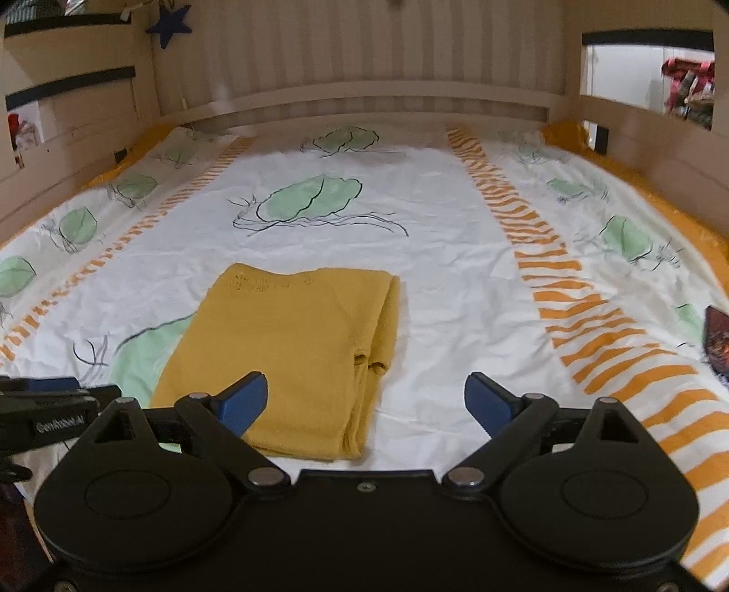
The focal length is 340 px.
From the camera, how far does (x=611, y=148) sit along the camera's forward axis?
0.864 metres

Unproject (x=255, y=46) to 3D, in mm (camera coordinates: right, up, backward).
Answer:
(-481, 1077, -1102)

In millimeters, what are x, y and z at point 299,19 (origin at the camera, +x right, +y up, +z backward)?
(-284, 1152, -1034)

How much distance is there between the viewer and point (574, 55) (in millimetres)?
924

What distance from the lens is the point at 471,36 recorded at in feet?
3.393

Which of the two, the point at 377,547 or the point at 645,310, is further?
the point at 645,310

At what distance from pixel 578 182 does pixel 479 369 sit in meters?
0.710

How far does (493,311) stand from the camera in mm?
359

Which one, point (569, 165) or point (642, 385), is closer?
point (642, 385)

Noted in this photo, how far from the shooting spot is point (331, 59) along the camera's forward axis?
3.749 ft

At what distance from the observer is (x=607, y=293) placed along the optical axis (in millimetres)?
364

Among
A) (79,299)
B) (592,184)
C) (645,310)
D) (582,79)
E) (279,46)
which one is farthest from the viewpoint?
(279,46)

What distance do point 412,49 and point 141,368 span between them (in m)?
1.408

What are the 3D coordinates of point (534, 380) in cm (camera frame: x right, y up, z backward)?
(14.7, -7.3, -27.0)

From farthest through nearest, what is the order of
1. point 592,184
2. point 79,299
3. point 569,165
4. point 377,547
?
point 569,165, point 592,184, point 79,299, point 377,547

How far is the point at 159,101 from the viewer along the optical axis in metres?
1.219

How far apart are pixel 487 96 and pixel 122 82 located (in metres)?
1.571

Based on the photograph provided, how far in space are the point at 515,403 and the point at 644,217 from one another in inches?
27.81

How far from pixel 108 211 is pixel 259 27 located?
39.23 inches

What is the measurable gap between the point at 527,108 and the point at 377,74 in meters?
0.653

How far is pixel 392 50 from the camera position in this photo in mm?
1109

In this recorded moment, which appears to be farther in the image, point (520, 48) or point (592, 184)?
point (520, 48)

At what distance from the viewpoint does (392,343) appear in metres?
0.313
